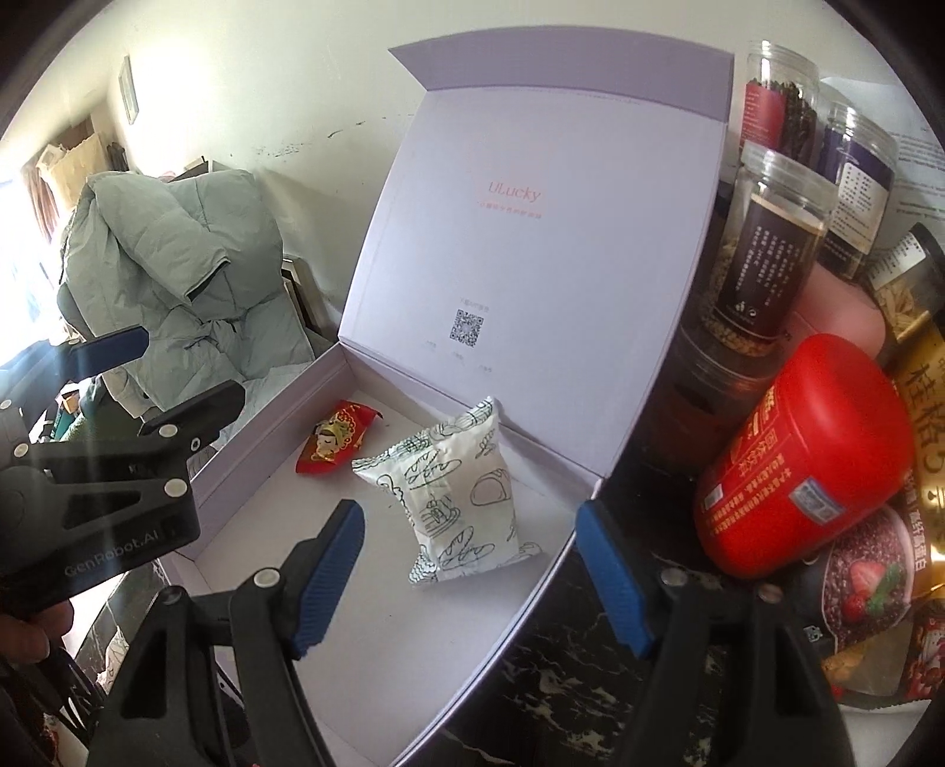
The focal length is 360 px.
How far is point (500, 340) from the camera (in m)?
0.207
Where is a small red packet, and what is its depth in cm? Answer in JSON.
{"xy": [336, 438], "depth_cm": 25.4}
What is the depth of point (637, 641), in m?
0.062
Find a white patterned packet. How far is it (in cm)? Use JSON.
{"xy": [447, 475], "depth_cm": 19.0}
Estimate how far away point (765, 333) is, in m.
0.152
